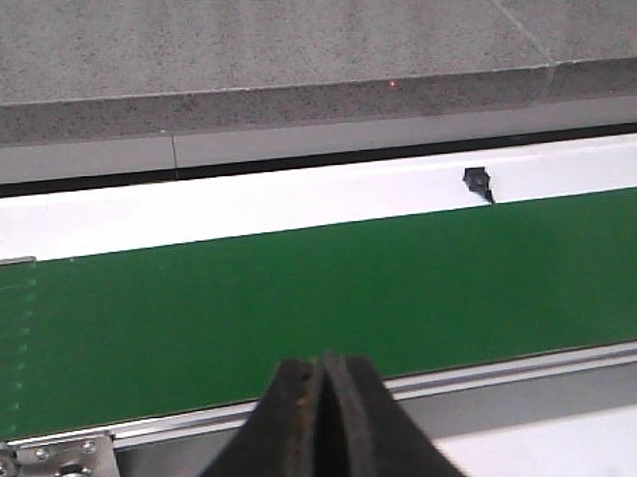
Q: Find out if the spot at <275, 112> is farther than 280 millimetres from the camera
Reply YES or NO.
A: YES
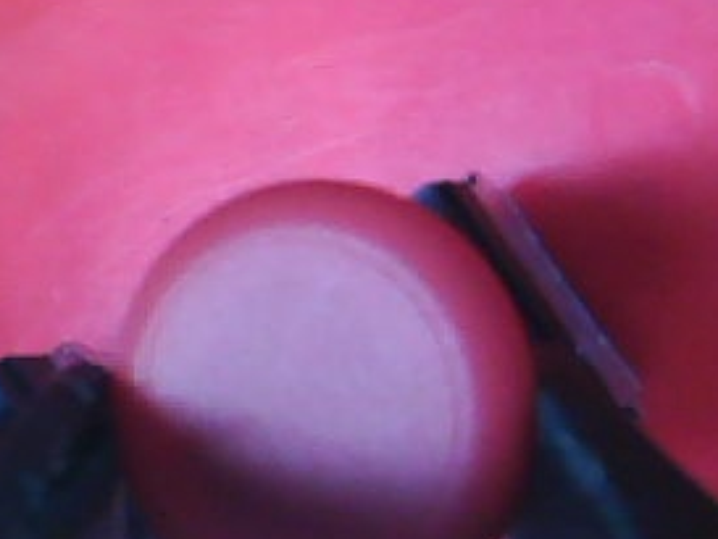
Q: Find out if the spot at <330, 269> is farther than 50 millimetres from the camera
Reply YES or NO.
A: YES
